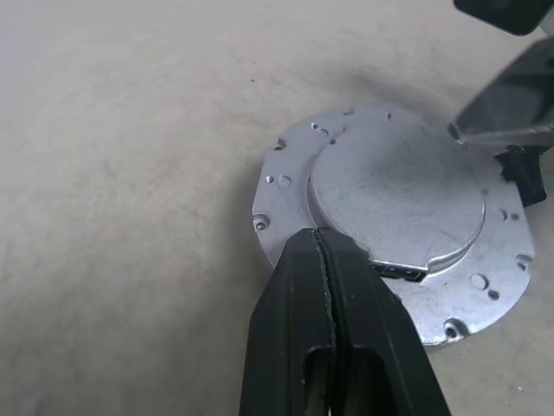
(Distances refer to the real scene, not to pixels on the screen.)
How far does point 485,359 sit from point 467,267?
1.65 inches

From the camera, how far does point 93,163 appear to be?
15.6 cm

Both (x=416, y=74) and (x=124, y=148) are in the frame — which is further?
(x=416, y=74)

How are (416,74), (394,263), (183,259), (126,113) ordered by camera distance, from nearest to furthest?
(394,263) → (183,259) → (126,113) → (416,74)

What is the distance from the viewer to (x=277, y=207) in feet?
0.381

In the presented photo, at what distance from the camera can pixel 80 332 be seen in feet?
0.365

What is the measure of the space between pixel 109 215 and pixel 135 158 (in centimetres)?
3.4

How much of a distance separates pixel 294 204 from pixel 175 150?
79mm

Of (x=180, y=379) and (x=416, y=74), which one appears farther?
(x=416, y=74)

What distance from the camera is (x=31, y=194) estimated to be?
0.141m

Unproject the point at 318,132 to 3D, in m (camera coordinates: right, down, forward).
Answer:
(0.017, -0.032, 0.141)

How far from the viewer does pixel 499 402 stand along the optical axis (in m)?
0.112

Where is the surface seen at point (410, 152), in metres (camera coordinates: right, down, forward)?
(0.050, -0.021, 0.126)

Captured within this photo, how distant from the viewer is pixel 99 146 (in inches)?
6.41

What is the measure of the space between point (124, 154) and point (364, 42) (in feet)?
0.643

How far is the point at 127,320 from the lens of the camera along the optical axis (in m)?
0.115

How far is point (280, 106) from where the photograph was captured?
7.67 inches

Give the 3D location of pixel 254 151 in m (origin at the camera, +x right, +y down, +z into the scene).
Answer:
(-0.011, -0.030, 0.171)

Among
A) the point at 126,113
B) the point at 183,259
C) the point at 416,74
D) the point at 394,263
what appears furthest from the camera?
the point at 416,74

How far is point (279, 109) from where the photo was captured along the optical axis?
0.631 ft

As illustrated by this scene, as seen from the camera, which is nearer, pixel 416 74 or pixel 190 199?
pixel 190 199

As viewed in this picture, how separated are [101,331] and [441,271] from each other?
0.362ft

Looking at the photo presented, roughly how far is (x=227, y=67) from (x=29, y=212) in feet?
0.454
